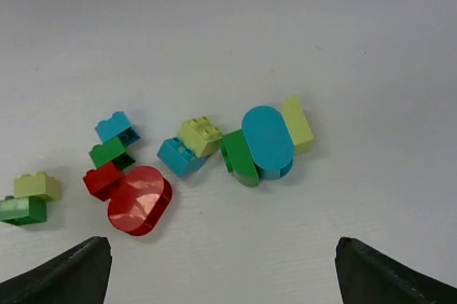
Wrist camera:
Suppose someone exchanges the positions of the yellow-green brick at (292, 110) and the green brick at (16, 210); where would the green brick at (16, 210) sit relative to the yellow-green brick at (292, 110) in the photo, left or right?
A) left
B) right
B
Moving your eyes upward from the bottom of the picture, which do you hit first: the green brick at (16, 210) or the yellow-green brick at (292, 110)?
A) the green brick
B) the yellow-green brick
A
